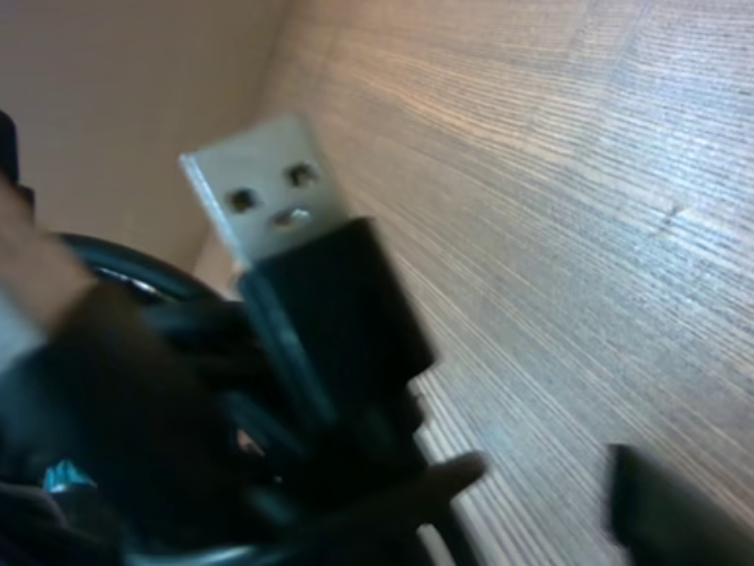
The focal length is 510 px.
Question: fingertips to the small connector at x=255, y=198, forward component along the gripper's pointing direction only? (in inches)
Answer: 0.5 inches

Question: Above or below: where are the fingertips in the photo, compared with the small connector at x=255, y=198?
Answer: below

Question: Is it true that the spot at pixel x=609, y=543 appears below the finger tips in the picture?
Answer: yes

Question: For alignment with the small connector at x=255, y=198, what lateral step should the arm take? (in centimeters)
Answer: 3.2 centimeters left

